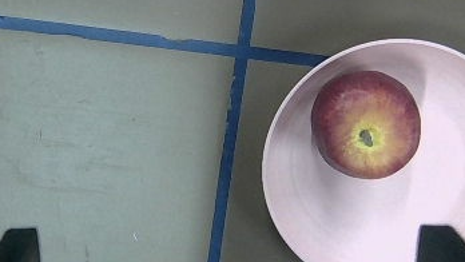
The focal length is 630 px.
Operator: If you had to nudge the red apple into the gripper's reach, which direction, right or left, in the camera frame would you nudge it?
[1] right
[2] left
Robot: 2
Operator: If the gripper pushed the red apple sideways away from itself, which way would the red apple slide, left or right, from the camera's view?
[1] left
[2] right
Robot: 2
